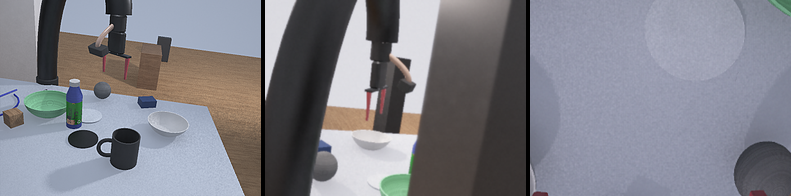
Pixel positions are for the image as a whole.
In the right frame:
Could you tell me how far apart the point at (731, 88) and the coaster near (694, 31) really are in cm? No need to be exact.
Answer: 7 cm
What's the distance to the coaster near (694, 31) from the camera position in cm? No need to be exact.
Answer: 21 cm
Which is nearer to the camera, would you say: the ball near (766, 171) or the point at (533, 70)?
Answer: The ball near (766, 171)
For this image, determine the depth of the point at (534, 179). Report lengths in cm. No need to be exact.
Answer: 21 cm
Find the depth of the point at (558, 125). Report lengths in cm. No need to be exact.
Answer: 24 cm
